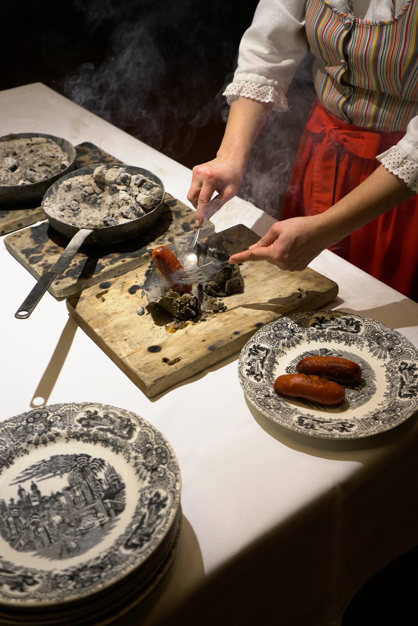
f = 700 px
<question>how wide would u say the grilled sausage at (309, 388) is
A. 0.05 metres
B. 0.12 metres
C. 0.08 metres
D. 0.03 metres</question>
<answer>D</answer>
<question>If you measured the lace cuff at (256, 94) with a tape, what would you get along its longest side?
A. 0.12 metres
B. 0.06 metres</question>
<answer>A</answer>
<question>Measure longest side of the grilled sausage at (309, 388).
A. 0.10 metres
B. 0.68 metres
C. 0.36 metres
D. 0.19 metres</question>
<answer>A</answer>
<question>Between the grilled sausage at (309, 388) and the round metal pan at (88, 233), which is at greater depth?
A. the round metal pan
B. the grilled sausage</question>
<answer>A</answer>
